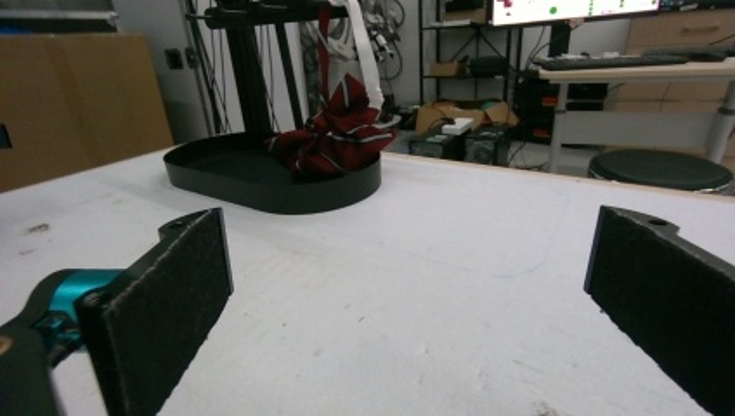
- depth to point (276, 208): 0.36 metres.
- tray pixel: (259, 188)
